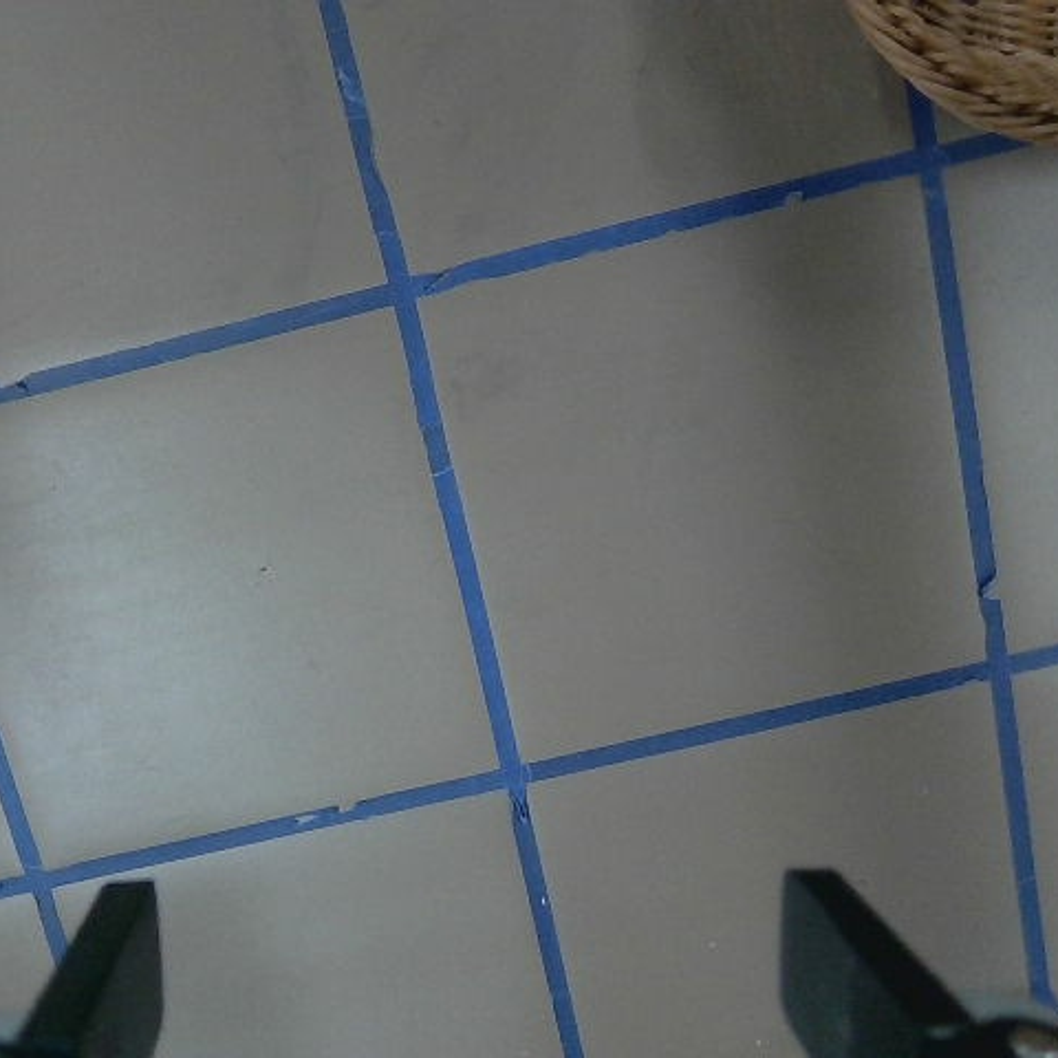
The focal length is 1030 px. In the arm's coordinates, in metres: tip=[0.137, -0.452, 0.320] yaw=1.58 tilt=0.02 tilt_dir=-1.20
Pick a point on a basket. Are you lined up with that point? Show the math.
Basket: pixel (1003, 65)
Where the gripper would land: (430, 569)
Error right in the picture ≈ 0.235 m
Error up in the picture ≈ 0.208 m
Picture right, in the arm's axes = (cos(yaw), sin(yaw)) = (cos(1.58), sin(1.58)) = (-0.009, 1.000)
Picture up, in the arm's axes = (-sin(yaw), cos(yaw)) = (-1.000, -0.009)
Move = error right × picture right + error up × picture up = 0.235 × (-0.009, 1.000) + 0.208 × (-1.000, -0.009) = (-0.210, 0.233) m
New position = tip + move = (0.137, -0.452) + (-0.210, 0.233) = (-0.073, -0.219) m
Distance to move = √((-0.210)² + 0.233²) = 0.314 m
Lined up (within 0.02 m)? 0.314 ≥ 0.02, so no
